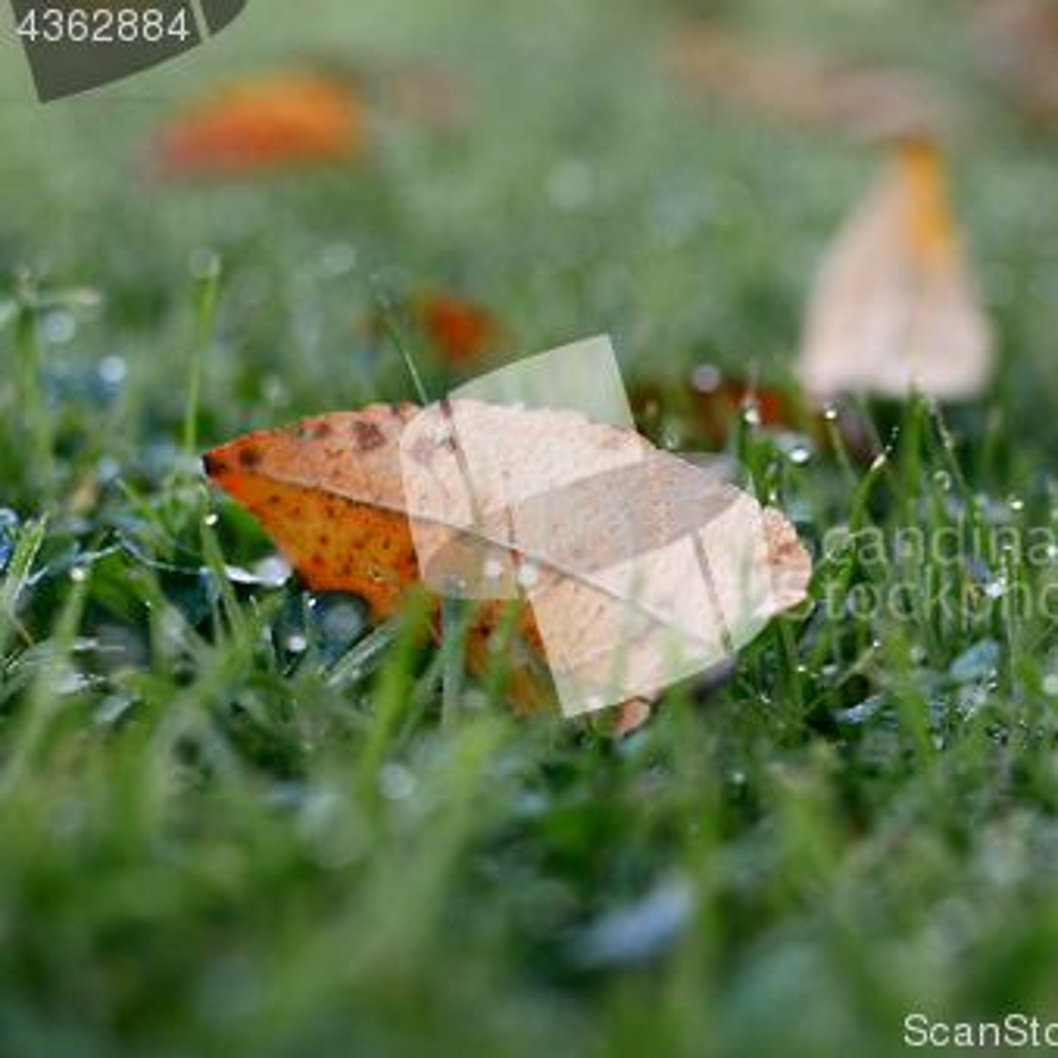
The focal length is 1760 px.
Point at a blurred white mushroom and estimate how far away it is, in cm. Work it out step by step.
Location: (900, 294)
Opposite edges: (887, 394), (915, 142)
Size in pixels = sqrt((915 - 887)^2 + (394 - 142)^2) = 254 px
True size ≈ 3.7 cm
Distance from the camera = focal length * true size / size in pixels = 1760 * 3.7 / 254 = 25.6 cm
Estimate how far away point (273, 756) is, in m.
0.164
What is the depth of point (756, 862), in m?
0.150
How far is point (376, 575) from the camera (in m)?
0.180
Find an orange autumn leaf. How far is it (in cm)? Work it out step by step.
Location: (519, 544)
Opposite edges: (207, 463), (800, 600)
Size in pixels = sqrt((800 - 207)^2 + (600 - 463)^2) = 609 px
True size ≈ 6.1 cm
Distance from the camera = focal length * true size / size in pixels = 1760 * 6.1 / 609 = 17.6 cm
